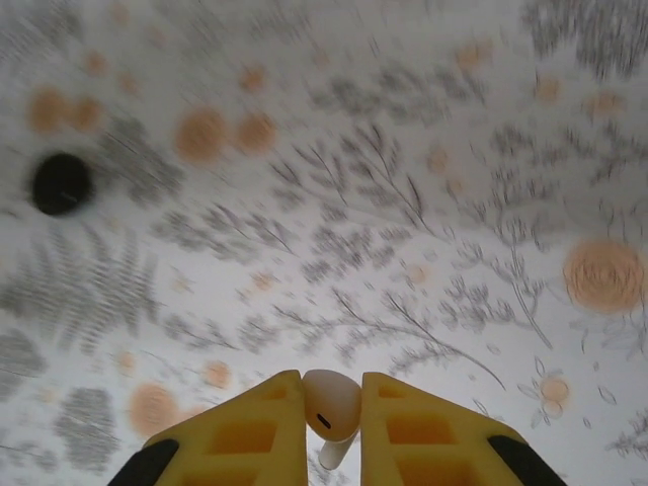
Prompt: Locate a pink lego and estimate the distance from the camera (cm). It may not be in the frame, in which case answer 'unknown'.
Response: unknown

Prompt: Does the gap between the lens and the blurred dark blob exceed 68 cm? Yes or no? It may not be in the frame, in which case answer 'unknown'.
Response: no

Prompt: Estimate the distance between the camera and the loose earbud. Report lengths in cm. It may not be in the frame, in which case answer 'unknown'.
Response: 9.2 cm

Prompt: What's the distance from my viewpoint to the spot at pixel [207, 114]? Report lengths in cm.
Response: 27.4 cm

